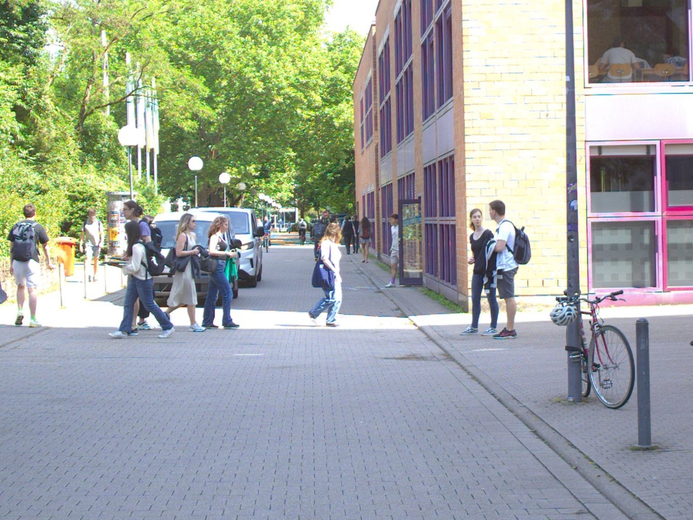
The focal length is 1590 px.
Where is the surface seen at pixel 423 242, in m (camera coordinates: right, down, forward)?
(2.06, -0.46, 42.57)

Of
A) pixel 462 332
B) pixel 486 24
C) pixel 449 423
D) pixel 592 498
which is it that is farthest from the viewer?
pixel 486 24

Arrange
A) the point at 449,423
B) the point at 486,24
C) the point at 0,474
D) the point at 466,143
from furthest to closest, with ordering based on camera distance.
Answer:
the point at 466,143
the point at 486,24
the point at 449,423
the point at 0,474

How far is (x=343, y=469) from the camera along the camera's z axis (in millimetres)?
10175

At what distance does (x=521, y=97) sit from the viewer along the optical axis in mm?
26175

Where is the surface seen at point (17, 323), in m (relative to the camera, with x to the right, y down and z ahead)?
(-4.99, 0.96, 24.02)

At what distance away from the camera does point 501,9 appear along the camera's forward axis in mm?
26134

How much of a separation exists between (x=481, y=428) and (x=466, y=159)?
58.0ft

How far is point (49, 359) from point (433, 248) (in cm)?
2035

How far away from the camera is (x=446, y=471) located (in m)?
10.1

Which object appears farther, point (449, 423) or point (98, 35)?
point (98, 35)

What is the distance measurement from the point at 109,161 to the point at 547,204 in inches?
1508

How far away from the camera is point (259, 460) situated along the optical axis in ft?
34.6

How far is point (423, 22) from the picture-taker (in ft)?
133

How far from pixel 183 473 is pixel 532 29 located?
17.4m

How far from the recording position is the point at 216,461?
10.5 meters

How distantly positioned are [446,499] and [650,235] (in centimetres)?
1821

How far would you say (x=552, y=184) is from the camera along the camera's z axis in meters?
26.2

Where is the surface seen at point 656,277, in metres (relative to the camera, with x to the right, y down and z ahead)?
(5.19, 0.29, 26.58)

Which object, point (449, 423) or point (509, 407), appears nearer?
point (449, 423)

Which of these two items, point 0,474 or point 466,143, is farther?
point 466,143

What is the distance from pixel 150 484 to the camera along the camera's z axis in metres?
9.53

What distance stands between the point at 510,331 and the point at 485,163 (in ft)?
17.1
